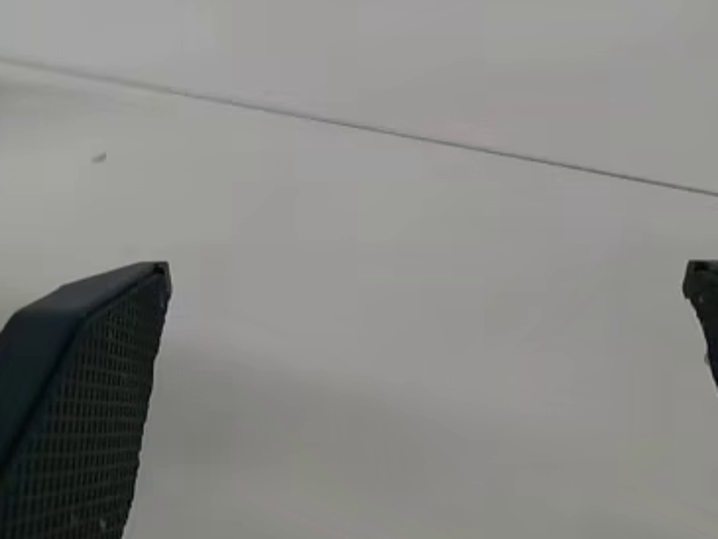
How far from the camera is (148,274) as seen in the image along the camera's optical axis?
98 millimetres

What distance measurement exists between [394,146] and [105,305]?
0.27 meters

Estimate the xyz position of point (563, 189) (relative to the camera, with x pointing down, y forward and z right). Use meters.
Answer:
(-0.032, 0.310, 0.082)

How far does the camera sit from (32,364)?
69 millimetres

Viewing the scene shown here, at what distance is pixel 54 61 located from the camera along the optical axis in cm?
44.9

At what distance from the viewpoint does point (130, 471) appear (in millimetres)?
89

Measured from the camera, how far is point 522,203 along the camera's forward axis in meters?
0.30

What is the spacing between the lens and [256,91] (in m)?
0.40

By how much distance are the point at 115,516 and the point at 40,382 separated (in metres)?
0.02

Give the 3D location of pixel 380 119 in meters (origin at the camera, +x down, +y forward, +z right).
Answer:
(-0.072, 0.365, 0.010)

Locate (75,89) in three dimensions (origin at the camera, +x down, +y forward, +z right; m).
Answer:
(-0.099, 0.417, -0.156)

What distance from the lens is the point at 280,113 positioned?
0.38 metres

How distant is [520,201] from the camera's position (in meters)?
0.30

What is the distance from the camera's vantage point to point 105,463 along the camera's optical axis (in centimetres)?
7.9
